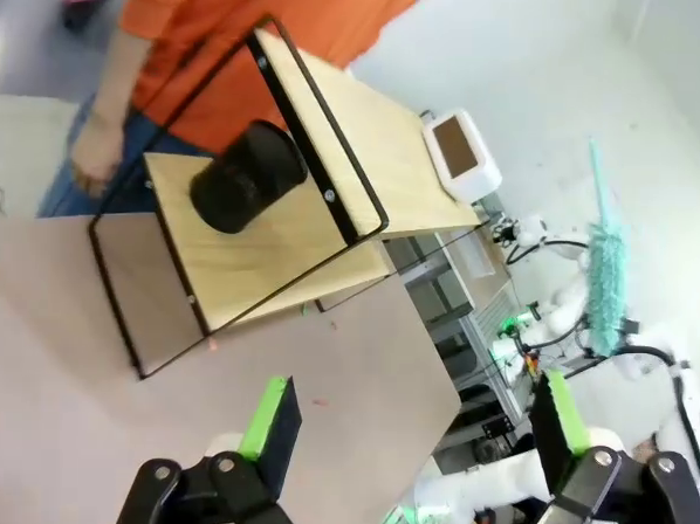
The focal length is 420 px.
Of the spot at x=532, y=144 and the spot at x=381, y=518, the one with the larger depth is the spot at x=532, y=144.
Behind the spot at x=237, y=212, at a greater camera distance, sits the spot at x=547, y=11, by 197.3 centimetres.
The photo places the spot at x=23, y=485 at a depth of 27.6 centimetres.
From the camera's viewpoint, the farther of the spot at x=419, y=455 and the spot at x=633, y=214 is the spot at x=633, y=214.
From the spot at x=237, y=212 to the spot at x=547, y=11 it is 301.6 centimetres.
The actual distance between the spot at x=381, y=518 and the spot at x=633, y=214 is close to 332.0 centimetres.
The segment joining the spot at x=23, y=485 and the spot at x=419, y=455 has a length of 73.3 centimetres.
